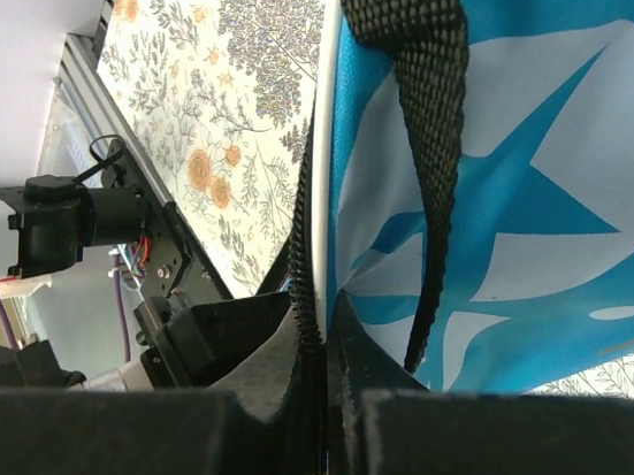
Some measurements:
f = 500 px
Question: Find the depth of the surface at (200, 276).
Answer: 49cm

Question: Quick one: depth of the surface at (269, 75)?
Answer: 40cm

Question: Need the closer of the surface at (75, 260) and the surface at (127, 306) to the camera.
Answer: the surface at (75, 260)

